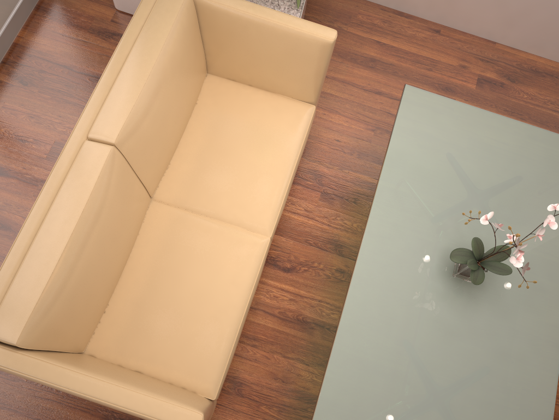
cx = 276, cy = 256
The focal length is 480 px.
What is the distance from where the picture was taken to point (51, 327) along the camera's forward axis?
1.72 metres

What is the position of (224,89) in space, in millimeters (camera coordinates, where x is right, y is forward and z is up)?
(-264, 2453, 848)

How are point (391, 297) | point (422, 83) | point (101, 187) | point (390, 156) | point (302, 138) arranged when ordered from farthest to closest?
point (422, 83)
point (302, 138)
point (390, 156)
point (391, 297)
point (101, 187)

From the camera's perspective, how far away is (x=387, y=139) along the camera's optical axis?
292 cm

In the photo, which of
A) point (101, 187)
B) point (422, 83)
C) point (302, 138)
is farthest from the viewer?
point (422, 83)

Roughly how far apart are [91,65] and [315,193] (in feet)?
5.10

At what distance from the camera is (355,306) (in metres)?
2.01

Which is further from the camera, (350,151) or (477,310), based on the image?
(350,151)

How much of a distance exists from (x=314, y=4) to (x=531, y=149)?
5.69 ft

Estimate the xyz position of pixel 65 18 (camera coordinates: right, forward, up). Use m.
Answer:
(-1.30, 2.98, 1.47)

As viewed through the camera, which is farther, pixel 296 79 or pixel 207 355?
pixel 296 79

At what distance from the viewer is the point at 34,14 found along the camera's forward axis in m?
2.97

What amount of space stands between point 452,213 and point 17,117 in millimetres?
2422

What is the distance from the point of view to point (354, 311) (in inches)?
78.8

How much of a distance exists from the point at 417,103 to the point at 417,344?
3.83ft

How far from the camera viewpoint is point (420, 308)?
80.0 inches

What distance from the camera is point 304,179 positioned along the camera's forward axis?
279 cm

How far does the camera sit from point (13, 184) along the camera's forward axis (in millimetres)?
2630

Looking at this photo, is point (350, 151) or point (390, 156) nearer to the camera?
point (390, 156)

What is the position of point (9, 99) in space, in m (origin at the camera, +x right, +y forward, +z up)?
(-1.54, 2.78, 0.91)

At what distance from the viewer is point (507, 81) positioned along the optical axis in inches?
123

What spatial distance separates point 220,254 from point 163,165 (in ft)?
1.63

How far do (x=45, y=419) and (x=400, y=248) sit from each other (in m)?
1.84
